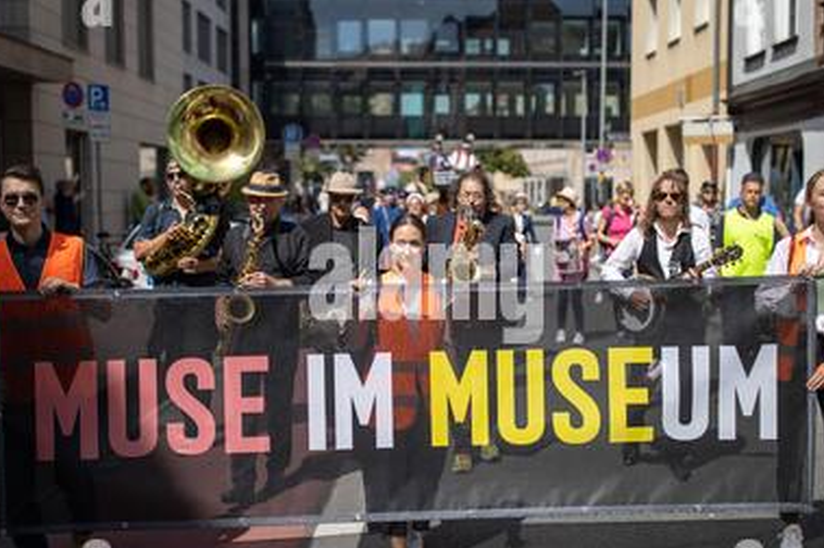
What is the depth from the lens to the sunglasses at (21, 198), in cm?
521.5
